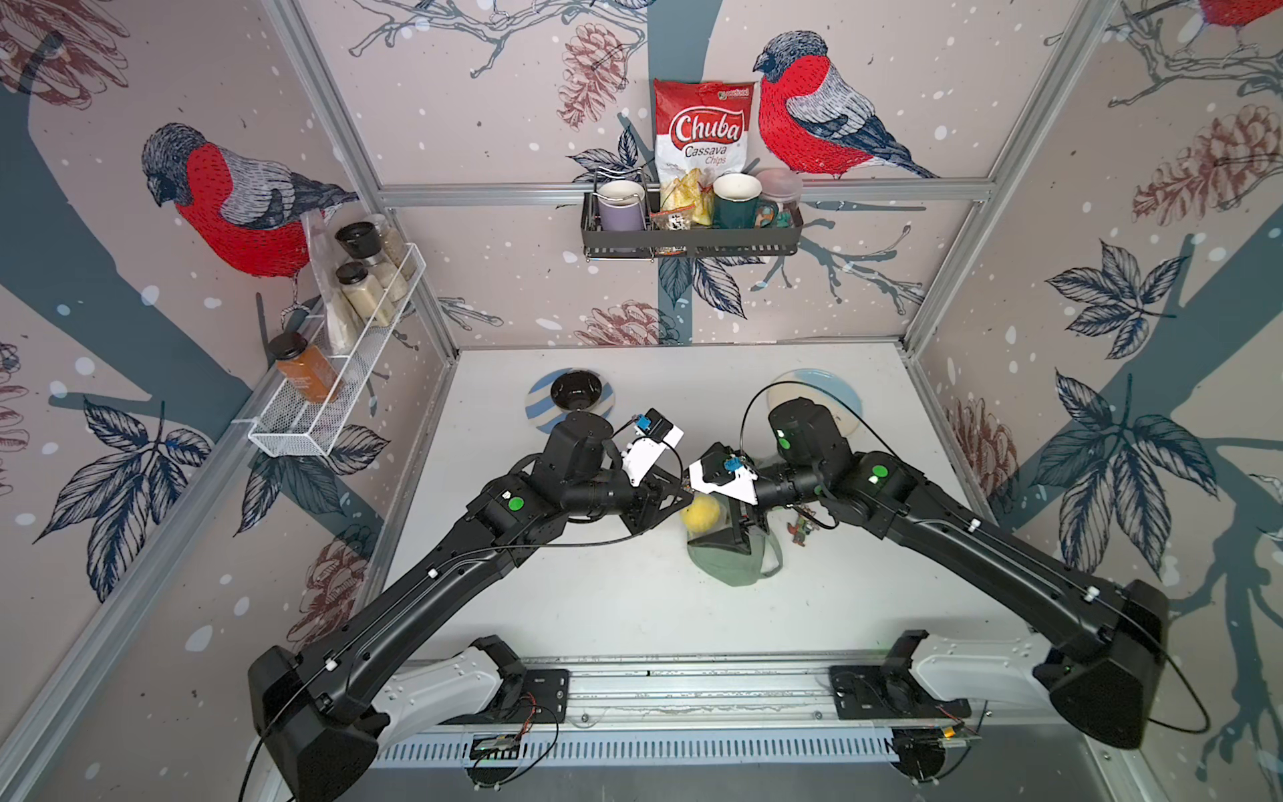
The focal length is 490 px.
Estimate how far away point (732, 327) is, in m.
1.25
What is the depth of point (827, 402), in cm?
111.8
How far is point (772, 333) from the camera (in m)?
1.27
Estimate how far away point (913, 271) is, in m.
1.16
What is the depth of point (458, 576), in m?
0.45
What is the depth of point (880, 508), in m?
0.50
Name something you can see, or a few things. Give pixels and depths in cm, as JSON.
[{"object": "black bowl", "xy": [570, 385], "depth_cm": 107.6}]
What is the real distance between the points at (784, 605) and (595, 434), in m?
0.53
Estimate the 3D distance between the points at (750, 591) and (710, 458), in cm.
33.7
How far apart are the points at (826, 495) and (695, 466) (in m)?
0.15
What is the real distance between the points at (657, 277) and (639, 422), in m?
0.64
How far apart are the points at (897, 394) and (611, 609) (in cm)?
79.9
